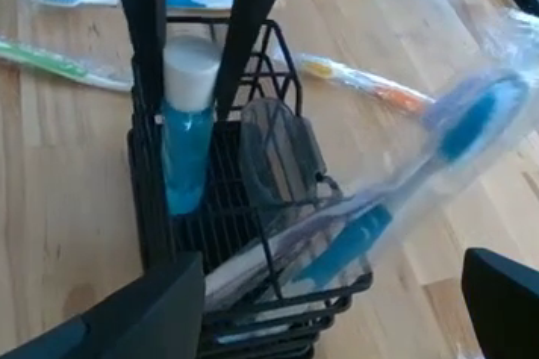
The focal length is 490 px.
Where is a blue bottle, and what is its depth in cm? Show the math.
Location: (193, 55)
Edge pixels: (162, 125), (212, 126)
Apparent span = sqrt((212 - 162)^2 + (126 - 125)^2) = 50 px
True span: about 2.0 cm
Depth = focal length * true span / apparent span = 490 * 2.0 / 50 = 19.6 cm
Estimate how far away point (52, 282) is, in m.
0.25
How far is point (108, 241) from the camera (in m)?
0.27
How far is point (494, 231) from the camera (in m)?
0.35
